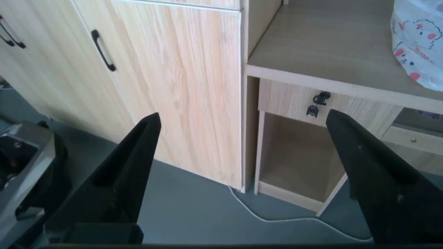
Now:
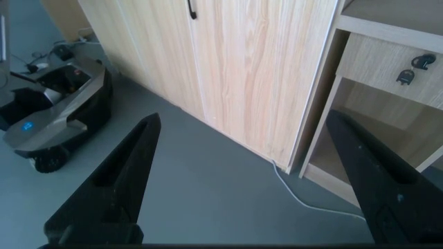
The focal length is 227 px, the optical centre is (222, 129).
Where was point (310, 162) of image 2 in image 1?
[260, 180]
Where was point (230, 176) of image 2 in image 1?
[188, 208]
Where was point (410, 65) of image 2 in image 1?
[312, 102]
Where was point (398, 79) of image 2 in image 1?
[307, 113]
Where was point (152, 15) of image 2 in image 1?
[70, 67]
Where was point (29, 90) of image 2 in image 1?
out of view
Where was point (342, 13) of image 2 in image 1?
[248, 63]
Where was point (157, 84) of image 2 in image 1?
[96, 128]
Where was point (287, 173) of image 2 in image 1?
[243, 192]
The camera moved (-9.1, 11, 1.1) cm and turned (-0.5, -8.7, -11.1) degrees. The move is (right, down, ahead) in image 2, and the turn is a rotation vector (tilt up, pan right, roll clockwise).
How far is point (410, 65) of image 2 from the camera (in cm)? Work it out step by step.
Same point in image 1: (312, 102)
Lens distortion: small
With the camera's turn undone = (312, 102) rotated by (0.5, 8.7, 11.1) degrees = (359, 121)
Parallax in y = 121 - 65 = 56 px
Pixels from centre = 121 - 129 = -8 px
Depth = (focal length * move down - pixels from centre * move ahead) / parallax = (227 * 11 - (-8) * 1.1) / 56 = (2497 - (-8.8)) / 56 = 2505.8 / 56 = 44.7 cm
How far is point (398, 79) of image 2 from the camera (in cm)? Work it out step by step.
Same point in image 1: (307, 113)
Lens distortion: small
With the camera's turn undone = (307, 113) rotated by (0.5, 8.7, 11.1) degrees = (351, 131)
Parallax in y = 131 - 79 = 52 px
Pixels from centre = 131 - 129 = 2 px
Depth = (focal length * move down - pixels from centre * move ahead) / parallax = (227 * 11 - 2 * 1.1) / 52 = (2497 - 2.2) / 52 = 2494.8 / 52 = 48.0 cm
